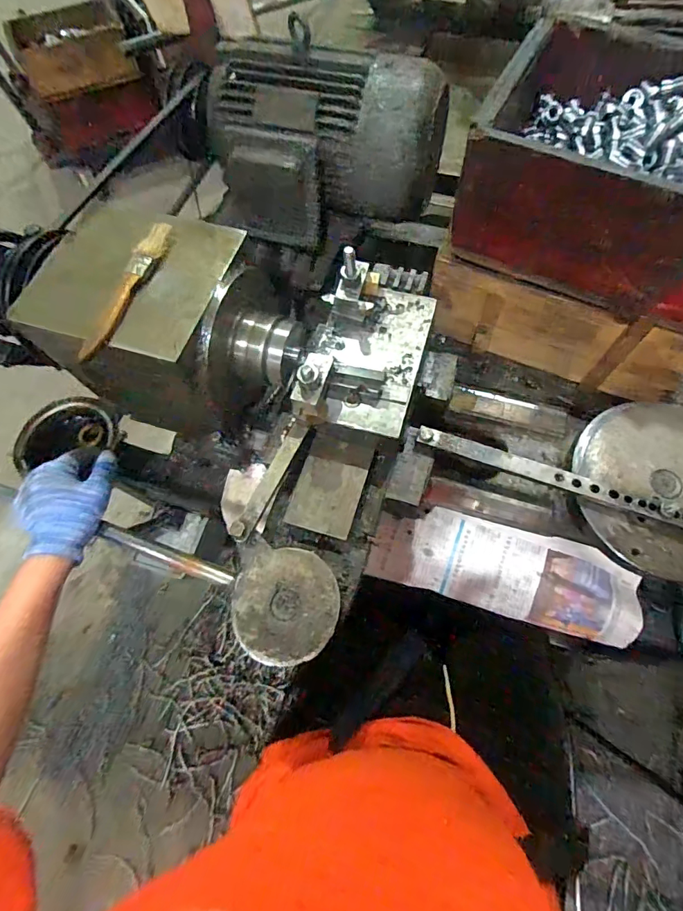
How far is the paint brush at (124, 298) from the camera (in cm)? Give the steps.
Opposite edges: (169, 223), (78, 361)
Actual size across the view ≈ 14.5 cm
Apparent size = √((169 − 78)² + (361 − 223)²) = 165 px
Focal length ≈ 460 px
Depth = focal length × actual size ÷ apparent size = 460 × 14.5 ÷ 165 = 40.4 cm
